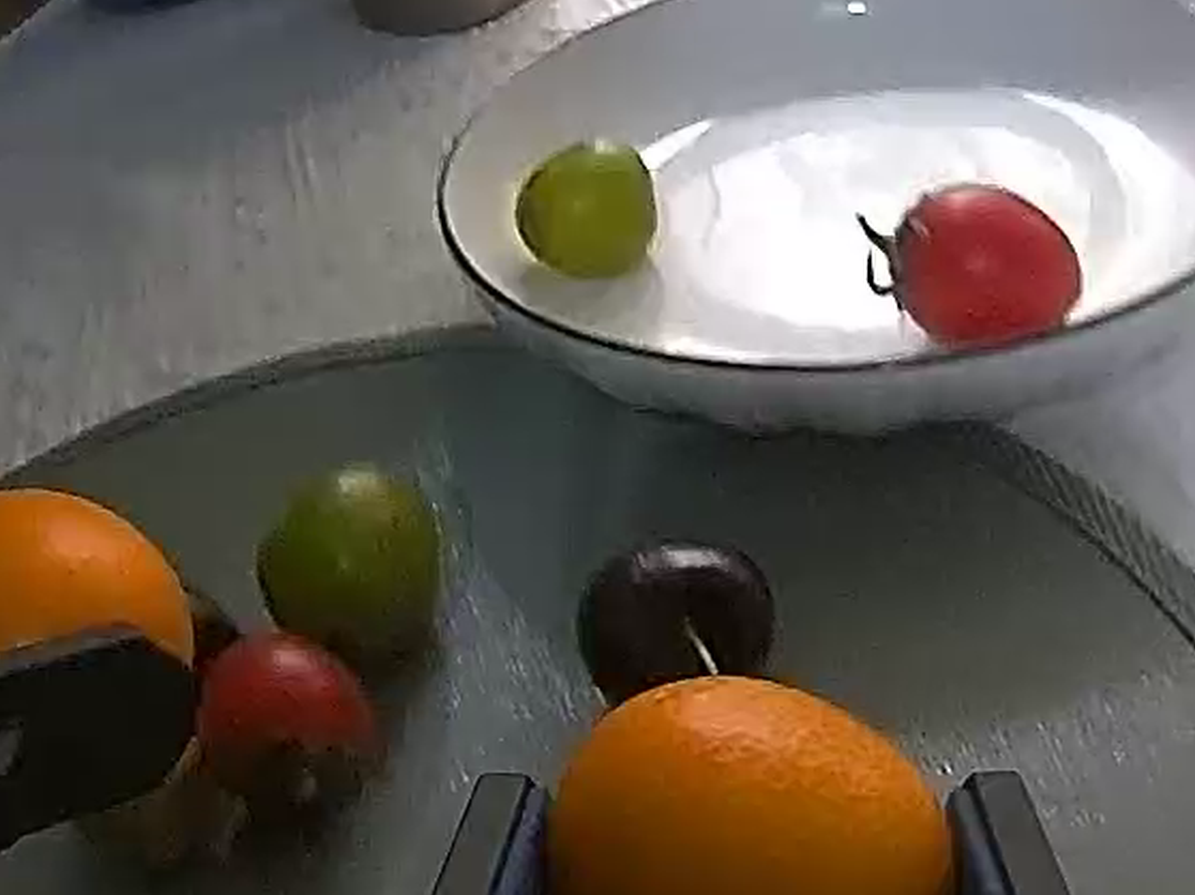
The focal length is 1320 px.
### What is the distance between the red tomato at (990, 264) and the green fruit at (587, 210), measured point to point, in inches? Tell me briefly.
Roughly 3 inches.

### How wide is the green fruit where the fingers would close on it, in inches? Tell me briefly.
About 1 inch.

### Looking at this photo, what's the depth of the shallow white ceramic bowl, in inches? Tell me briefly.
Looks like 11 inches.

